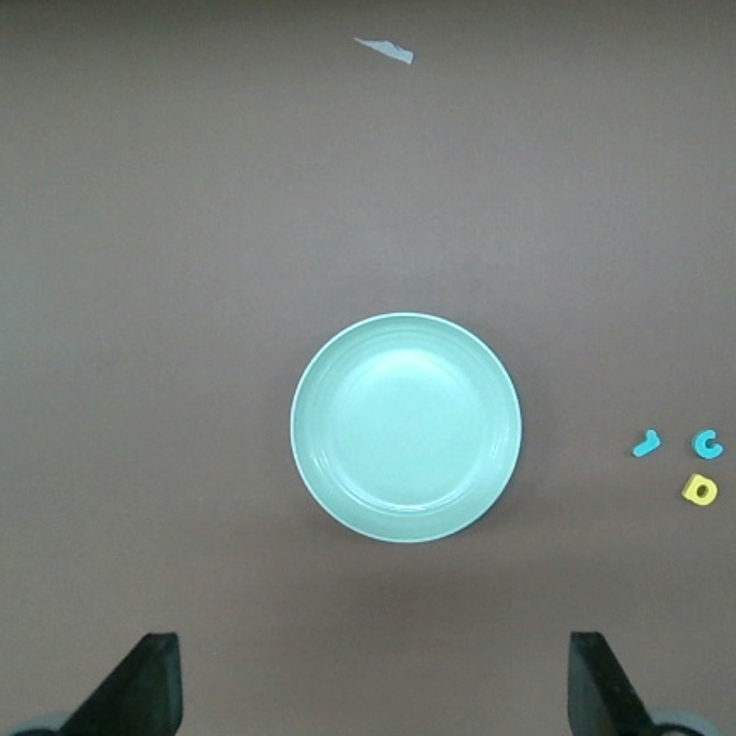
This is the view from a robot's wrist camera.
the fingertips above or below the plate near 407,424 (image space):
below
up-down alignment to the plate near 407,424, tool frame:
0.3 cm up
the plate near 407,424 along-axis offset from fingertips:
41.8 cm
